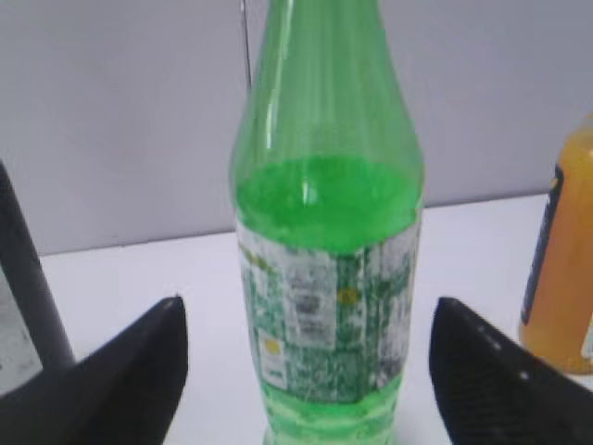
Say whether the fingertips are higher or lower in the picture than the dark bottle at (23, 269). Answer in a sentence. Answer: The fingertips are lower in the picture.
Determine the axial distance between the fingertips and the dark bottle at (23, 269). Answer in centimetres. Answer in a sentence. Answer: I'd say 9.0 centimetres.
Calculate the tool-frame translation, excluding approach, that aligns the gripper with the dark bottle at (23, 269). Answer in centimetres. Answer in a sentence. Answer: Move the gripper 13.2 centimetres to the left and 2.9 centimetres down.
